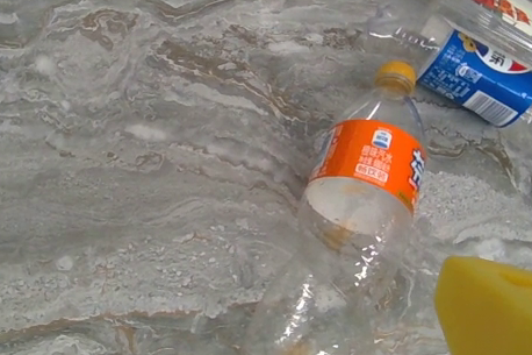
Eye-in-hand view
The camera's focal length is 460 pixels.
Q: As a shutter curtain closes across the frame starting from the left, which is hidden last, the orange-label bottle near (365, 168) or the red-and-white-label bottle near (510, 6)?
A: the red-and-white-label bottle
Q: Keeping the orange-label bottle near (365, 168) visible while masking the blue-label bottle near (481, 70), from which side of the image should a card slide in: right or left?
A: right
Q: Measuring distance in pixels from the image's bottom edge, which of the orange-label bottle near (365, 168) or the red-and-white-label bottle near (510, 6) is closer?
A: the orange-label bottle
